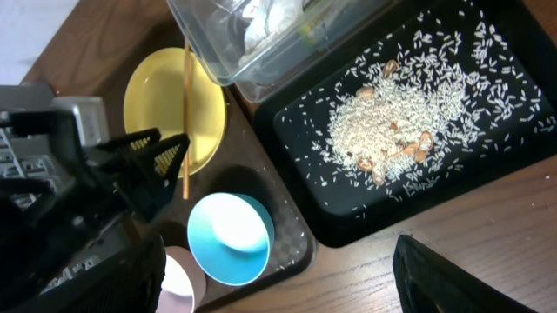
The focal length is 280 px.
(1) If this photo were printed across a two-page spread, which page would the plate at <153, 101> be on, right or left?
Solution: Left
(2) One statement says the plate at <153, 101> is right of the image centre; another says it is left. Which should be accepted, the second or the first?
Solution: The second
